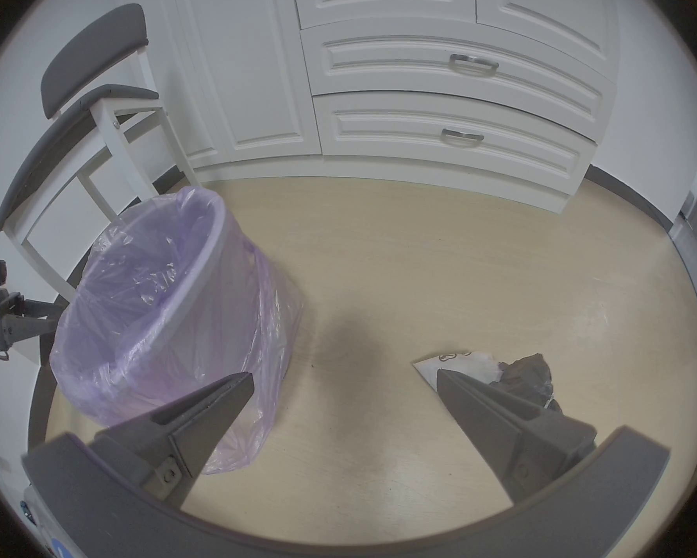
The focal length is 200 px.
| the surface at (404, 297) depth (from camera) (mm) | 356 |
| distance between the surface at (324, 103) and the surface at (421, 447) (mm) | 747 |
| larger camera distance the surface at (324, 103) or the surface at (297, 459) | surface at (324, 103) |
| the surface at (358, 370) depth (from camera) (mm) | 291 |
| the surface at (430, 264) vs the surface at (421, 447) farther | surface at (430, 264) |
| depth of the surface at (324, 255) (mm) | 433 |
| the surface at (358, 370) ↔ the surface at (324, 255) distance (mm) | 245 |
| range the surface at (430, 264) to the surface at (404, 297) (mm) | 99 |
